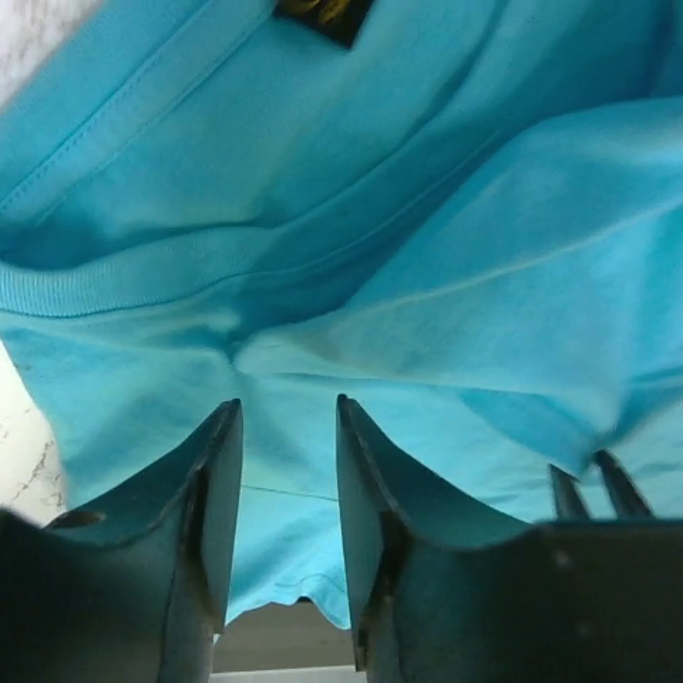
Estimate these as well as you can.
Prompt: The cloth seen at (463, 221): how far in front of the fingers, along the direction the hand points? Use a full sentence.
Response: The fingertips would come level with the cloth after a forward move of 3.5 centimeters.

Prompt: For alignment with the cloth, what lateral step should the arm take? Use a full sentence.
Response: Relative to the jaws, the side-to-side position of the cloth is 4.6 centimeters to the right.

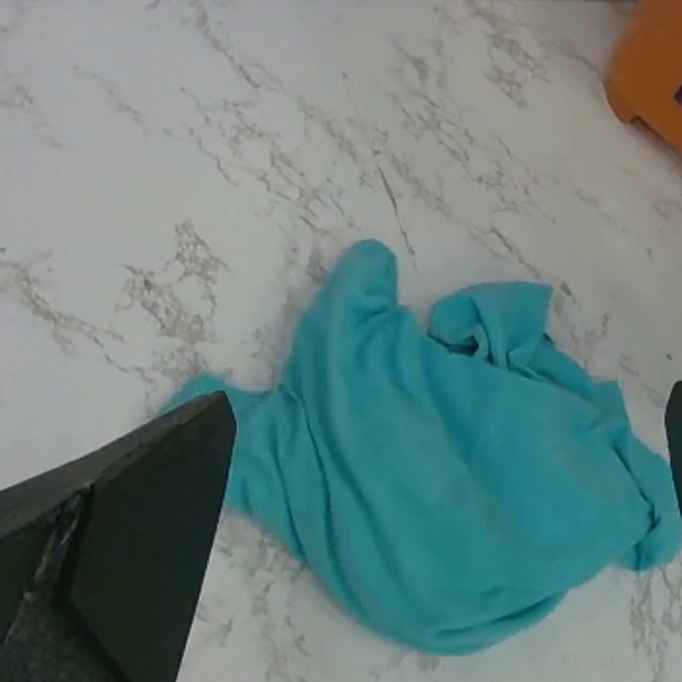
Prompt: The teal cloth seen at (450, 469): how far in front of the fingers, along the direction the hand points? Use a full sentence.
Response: The fingertips would come level with the teal cloth after a forward move of 13.6 centimeters.

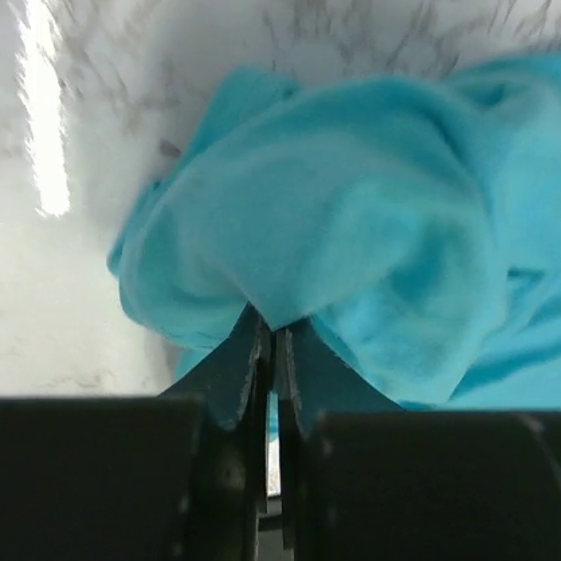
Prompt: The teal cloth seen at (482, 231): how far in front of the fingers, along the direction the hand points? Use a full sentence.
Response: The fingertips would come level with the teal cloth after a forward move of 2.5 centimeters.

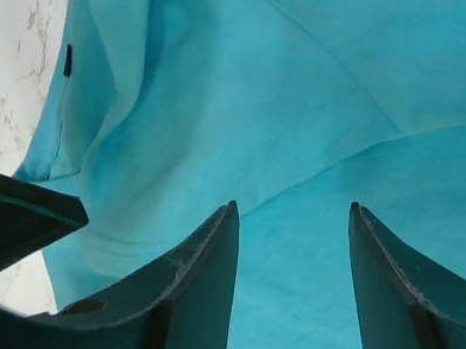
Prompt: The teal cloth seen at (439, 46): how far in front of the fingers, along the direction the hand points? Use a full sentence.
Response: The fingertips would come level with the teal cloth after a forward move of 5.4 centimeters.

